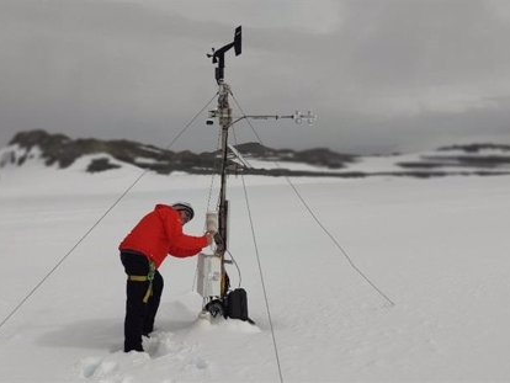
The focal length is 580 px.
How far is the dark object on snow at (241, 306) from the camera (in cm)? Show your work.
Opposite edges: (240, 287), (240, 320)
Physical size: about 33.6 cm
Apparent size = 320 - 287 = 33 px
Distance from the camera = focal length * physical size / apparent size = 580 * 33.6 / 33 = 590.5 cm
